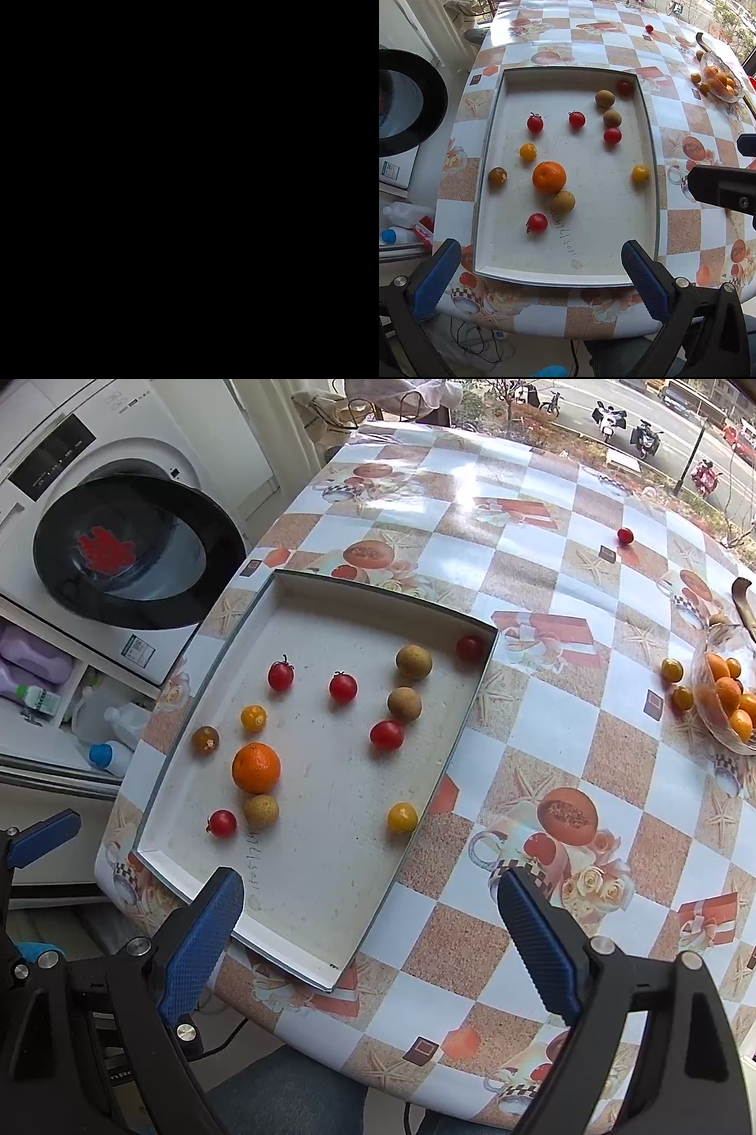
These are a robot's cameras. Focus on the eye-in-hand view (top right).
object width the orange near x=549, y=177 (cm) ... 3.9
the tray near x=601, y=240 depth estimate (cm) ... 21.9
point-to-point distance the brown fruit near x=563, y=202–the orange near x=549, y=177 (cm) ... 3.2
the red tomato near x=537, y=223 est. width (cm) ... 2.4
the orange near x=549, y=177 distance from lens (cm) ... 21.1
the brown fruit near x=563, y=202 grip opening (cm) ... 2.5
